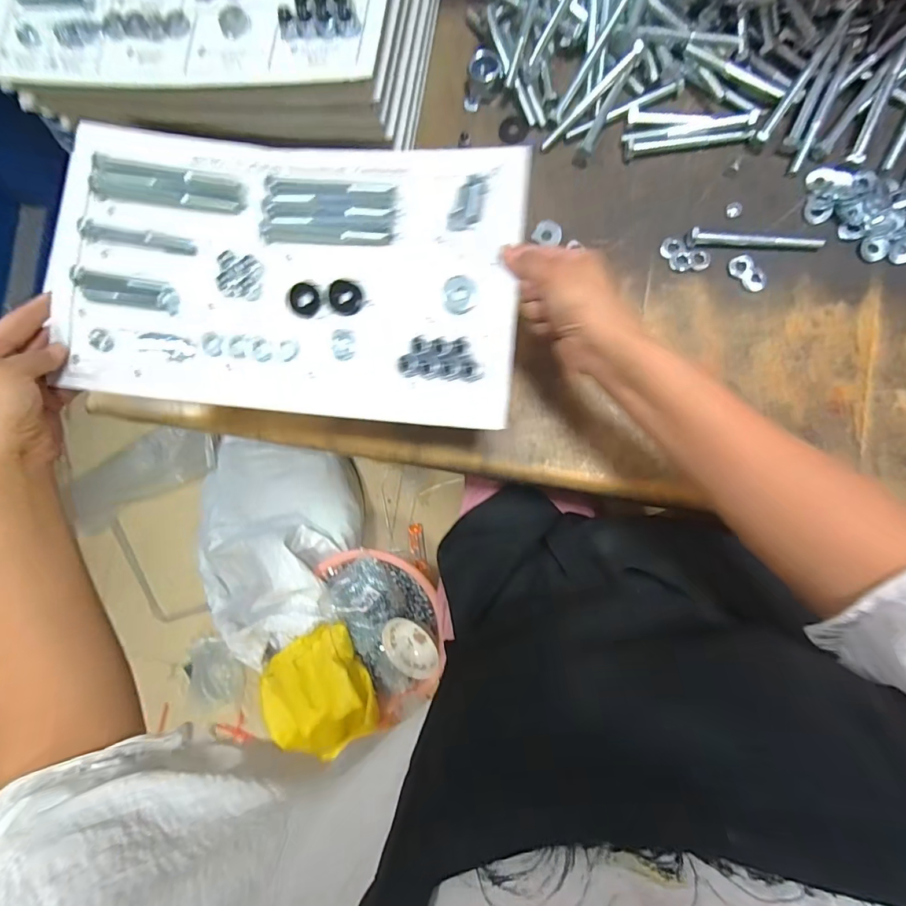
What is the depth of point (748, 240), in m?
0.41
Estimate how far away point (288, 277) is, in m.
0.34
